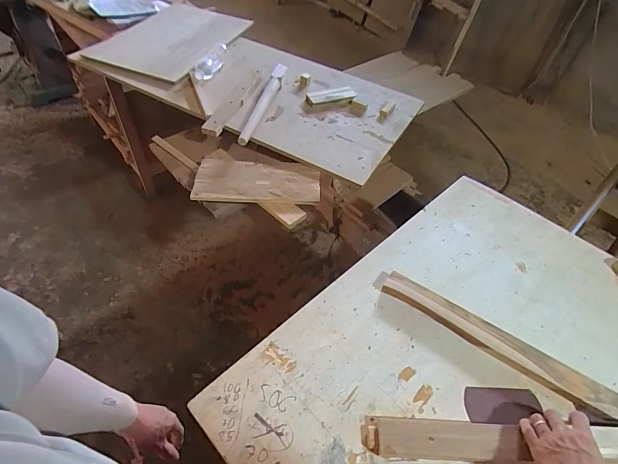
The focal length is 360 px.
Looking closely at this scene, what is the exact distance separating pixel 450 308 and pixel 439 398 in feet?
0.522

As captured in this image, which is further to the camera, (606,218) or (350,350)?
(606,218)

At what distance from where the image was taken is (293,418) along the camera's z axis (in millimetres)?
549

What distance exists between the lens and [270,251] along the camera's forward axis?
196.2 cm

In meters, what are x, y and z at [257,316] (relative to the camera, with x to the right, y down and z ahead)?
(-0.247, 0.402, 1.723)

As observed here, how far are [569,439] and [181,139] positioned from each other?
1230 mm

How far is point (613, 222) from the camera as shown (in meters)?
1.278

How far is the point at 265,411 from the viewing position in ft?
1.815

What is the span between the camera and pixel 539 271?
75.3 centimetres

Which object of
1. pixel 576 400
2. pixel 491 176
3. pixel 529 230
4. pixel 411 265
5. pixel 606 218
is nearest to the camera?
pixel 576 400

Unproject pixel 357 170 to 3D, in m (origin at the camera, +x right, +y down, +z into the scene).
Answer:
(0.144, -0.181, 1.067)

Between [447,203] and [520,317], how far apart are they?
30.3cm

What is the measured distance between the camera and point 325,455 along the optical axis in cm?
51.9

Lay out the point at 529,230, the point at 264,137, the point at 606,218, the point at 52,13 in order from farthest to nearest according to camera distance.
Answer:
1. the point at 52,13
2. the point at 606,218
3. the point at 264,137
4. the point at 529,230

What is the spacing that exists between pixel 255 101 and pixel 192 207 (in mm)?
1137

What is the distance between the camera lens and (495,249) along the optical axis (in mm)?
784

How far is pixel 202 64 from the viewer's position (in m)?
1.332

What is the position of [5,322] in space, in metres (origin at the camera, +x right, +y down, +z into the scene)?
(-0.275, 0.082, 0.327)

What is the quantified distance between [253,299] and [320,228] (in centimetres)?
58.4

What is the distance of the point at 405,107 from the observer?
1.275m

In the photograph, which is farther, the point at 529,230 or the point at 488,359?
the point at 529,230

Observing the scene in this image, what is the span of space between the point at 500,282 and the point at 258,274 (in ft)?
4.192

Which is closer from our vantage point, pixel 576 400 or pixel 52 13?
pixel 576 400
